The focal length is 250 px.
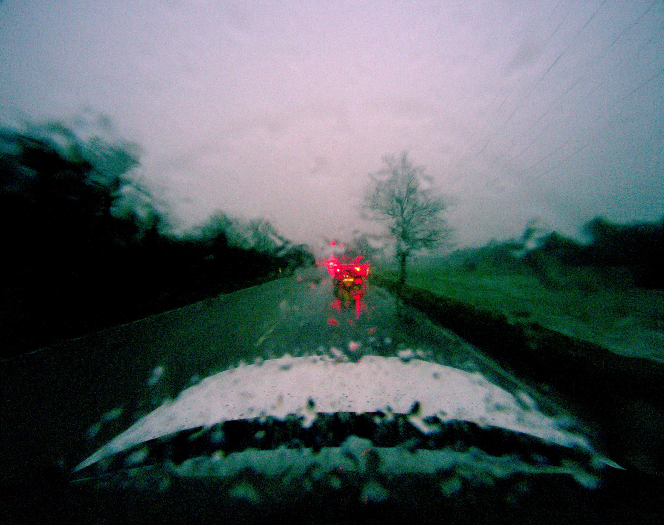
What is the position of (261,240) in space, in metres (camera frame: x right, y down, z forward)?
(-10.36, -2.84, 34.09)

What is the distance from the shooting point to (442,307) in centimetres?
763

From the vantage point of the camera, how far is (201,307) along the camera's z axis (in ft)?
29.1

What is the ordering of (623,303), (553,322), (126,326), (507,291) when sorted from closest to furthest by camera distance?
(126,326) < (553,322) < (623,303) < (507,291)

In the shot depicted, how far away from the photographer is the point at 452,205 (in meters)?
23.6

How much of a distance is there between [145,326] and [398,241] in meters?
24.2

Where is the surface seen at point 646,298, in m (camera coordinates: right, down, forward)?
(36.46, 4.31, 29.18)

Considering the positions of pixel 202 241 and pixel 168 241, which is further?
pixel 202 241

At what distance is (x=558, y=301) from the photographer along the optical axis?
28.3 metres

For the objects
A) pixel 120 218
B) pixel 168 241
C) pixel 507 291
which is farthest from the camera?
pixel 507 291

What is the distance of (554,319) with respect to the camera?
1935cm

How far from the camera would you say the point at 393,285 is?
15.1 m

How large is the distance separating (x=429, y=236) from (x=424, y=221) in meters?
1.91

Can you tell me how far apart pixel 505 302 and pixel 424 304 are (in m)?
24.7

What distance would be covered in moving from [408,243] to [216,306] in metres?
21.9

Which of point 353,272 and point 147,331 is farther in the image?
point 353,272

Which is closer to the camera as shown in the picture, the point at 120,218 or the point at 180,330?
the point at 180,330

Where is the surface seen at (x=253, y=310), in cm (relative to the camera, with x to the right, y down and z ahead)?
(-265, 156, 795)

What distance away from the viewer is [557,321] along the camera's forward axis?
61.3 feet

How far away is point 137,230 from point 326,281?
10.4 meters

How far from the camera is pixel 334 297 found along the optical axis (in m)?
13.8

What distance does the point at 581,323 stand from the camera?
58.6ft

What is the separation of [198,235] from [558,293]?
45.2m
